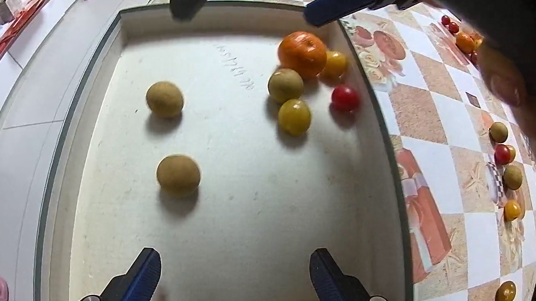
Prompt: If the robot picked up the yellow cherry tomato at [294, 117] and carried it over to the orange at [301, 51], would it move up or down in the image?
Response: Up.

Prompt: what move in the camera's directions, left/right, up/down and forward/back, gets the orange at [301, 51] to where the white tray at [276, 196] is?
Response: Left 2.3 centimetres / down 10.5 centimetres / back 0.8 centimetres.

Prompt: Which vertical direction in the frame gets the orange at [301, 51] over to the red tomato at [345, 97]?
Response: Down.

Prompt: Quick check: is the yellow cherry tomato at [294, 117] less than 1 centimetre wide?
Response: No.

